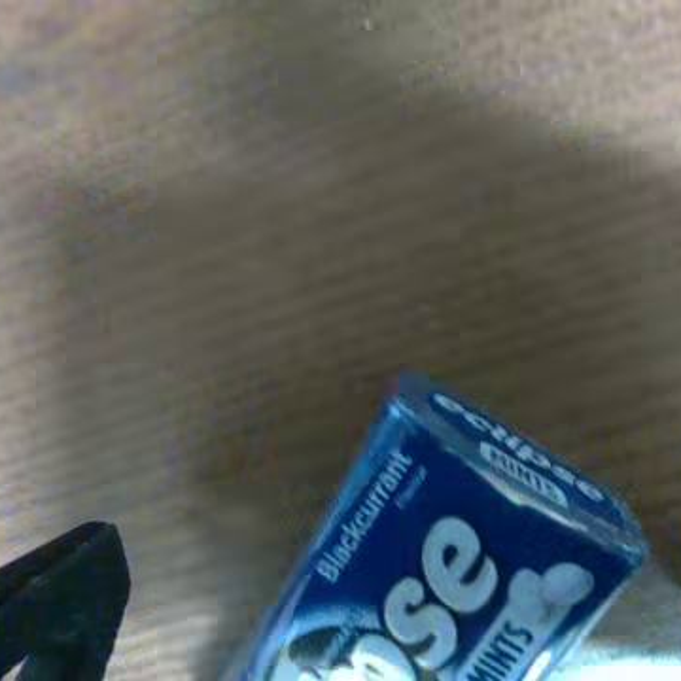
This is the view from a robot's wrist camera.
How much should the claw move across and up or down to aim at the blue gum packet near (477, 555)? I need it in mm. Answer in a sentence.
To center the blue gum packet near (477, 555) on the tool axis, the gripper moves 10 mm right and 15 mm up.
